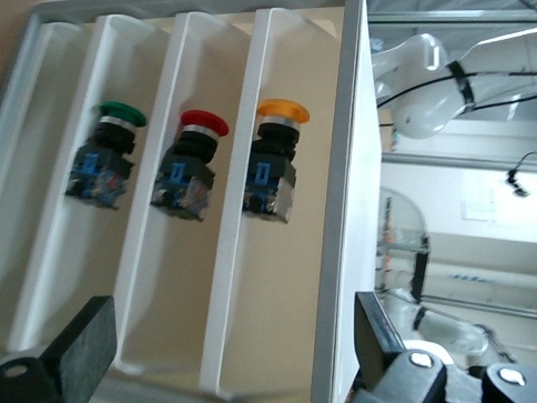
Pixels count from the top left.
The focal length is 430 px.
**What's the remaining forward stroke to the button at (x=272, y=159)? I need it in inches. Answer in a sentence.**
The axial distance from the jaws to the button at (x=272, y=159) is 4.7 in.

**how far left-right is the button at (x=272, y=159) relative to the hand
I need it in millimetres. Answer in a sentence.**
The side-to-side move that centers the gripper on the button at (x=272, y=159) is 15 mm right.

